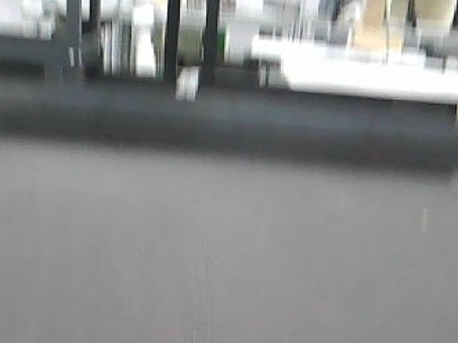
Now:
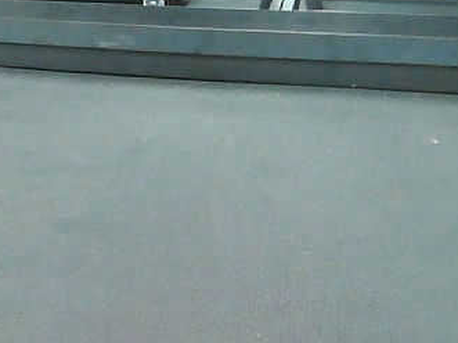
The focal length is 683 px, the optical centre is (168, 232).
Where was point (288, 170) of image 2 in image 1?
[193, 219]
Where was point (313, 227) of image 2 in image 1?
[221, 267]
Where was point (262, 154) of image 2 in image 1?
[165, 206]
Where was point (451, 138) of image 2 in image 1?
[355, 199]
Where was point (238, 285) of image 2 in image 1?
[139, 318]
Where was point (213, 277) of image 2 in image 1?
[111, 310]
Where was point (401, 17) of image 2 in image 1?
[298, 103]
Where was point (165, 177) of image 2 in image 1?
[59, 222]
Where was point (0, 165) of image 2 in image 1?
out of view
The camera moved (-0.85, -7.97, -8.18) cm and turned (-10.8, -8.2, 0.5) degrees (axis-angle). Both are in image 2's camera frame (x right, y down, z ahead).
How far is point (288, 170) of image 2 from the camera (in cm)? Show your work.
Match in image 1: (193, 219)
Lens distortion: small
Without the rotation = (193, 219) rotated by (10.8, 8.2, -0.5) degrees = (293, 86)
Parallax in y = 86 - 170 = -84 px
Pixels from centre = 86 - 232 = -146 px
Depth = (focal length * move down - pixels from centre * move ahead) / parallax = (683 * (-7.97) - (-146) * (-8.18)) / (-84) = (-5443.51 - 1194.28) / (-84) = -6637.79 / (-84) = 79.0 cm
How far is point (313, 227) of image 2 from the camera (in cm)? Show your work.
Match in image 1: (221, 267)
Lens distortion: small
Without the rotation = (221, 267) rotated by (10.8, 8.2, -0.5) degrees = (322, 136)
Parallax in y = 136 - 227 = -91 px
Pixels from centre = 136 - 232 = -96 px
Depth = (focal length * move down - pixels from centre * move ahead) / parallax = (683 * (-7.97) - (-96) * (-8.18)) / (-91) = (-5443.51 - 785.28) / (-91) = -6228.79 / (-91) = 68.4 cm
